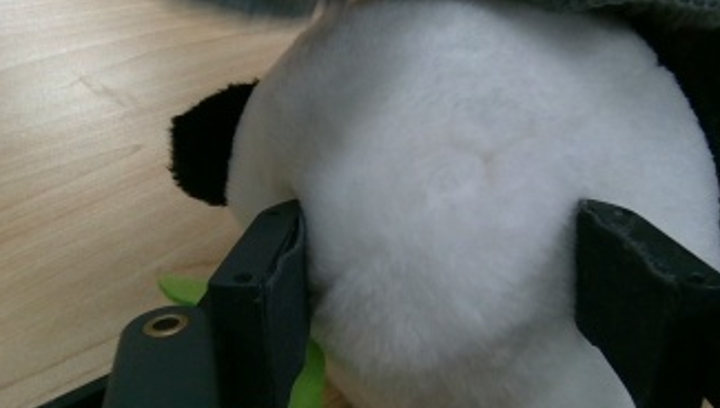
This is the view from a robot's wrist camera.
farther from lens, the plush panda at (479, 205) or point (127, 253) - Point (127, 253)
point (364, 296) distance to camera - 3.5 inches
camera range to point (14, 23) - 9.4 inches
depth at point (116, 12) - 10.2 inches
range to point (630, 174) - 3.5 inches
